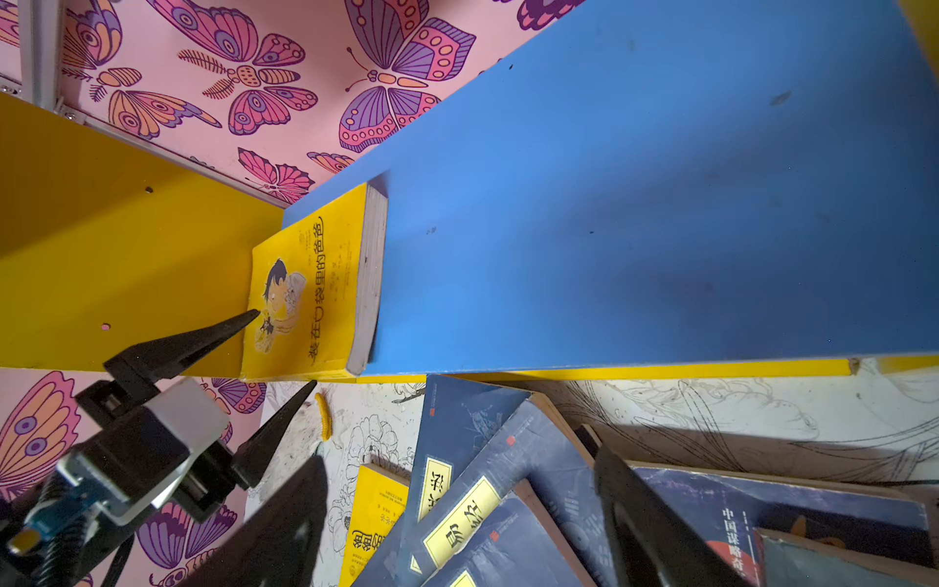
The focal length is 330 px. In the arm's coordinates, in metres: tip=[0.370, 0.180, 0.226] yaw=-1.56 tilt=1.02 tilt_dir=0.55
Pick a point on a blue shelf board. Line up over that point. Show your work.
Blue shelf board: pixel (610, 204)
Where the gripper would land: (644, 442)
Offset right in the picture ≈ 0.035 m (as if seen from straight overhead; perspective puts the point's pixel left of the landing spot)
Offset up in the picture ≈ 0.108 m
Picture right, in the arm's axes = (cos(yaw), sin(yaw)) = (cos(-1.56), sin(-1.56)) = (0.011, -1.000)
Picture up, in the arm's axes = (-sin(yaw), cos(yaw)) = (1.000, 0.011)
Move = offset right × picture right + offset up × picture up = 0.035 × (0.011, -1.000) + 0.108 × (1.000, 0.011) = (0.108, -0.034) m
Goal = tip + move = (0.370, 0.180) + (0.108, -0.034) = (0.478, 0.146) m
Length of the move = √(0.108² + (-0.034)²) = 0.113 m
Already lined up (within 0.02 m)? 0.113 ≥ 0.02, so no
